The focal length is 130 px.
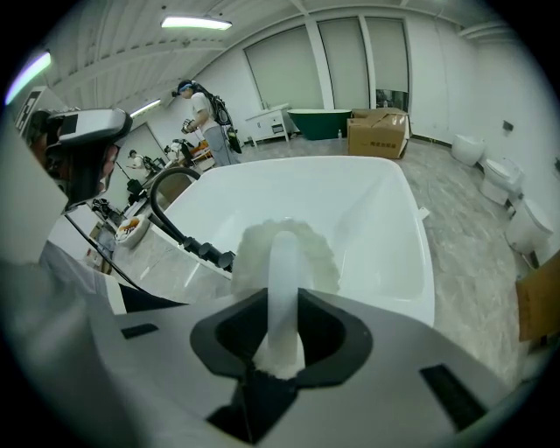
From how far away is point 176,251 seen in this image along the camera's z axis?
1.359 m

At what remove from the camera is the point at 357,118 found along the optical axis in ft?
5.180

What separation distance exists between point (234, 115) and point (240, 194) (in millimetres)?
3753

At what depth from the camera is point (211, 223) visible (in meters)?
1.136

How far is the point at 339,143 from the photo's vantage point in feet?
6.900

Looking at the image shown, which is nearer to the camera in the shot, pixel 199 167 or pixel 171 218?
pixel 171 218

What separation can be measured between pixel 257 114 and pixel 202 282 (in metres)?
3.568

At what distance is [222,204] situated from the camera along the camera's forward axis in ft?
3.944

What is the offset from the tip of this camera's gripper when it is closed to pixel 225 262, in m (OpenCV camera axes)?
(-0.131, 0.034, 0.185)

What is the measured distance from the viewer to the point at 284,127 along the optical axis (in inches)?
103.81

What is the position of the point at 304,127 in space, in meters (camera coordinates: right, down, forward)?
(0.414, -2.035, 2.334)

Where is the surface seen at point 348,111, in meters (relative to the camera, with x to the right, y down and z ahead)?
(1.206, -2.137, 1.856)

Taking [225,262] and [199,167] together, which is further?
[199,167]

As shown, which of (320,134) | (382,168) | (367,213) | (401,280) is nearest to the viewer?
(401,280)

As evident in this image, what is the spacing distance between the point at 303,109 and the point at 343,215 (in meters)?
2.895

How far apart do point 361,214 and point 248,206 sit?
89.7cm

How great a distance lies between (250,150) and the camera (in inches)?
128.20

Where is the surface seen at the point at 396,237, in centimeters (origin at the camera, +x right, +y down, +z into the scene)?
(39.8, 4.0, 38.3)

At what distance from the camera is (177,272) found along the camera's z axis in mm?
1155

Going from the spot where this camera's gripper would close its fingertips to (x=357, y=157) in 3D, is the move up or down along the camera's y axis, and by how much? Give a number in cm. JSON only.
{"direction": "up", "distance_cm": 41.7}

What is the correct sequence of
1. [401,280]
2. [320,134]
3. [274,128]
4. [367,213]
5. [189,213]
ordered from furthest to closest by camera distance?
[274,128] → [320,134] → [189,213] → [367,213] → [401,280]

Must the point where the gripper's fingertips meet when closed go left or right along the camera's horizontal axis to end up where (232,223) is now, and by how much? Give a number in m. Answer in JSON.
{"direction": "left", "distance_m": 0.485}

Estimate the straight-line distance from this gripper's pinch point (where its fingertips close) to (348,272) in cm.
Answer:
71.3

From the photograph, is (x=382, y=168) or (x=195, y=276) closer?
(x=382, y=168)

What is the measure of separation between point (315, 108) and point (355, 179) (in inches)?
122.53

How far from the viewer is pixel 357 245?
0.721 metres

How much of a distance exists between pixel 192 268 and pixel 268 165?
1191 millimetres
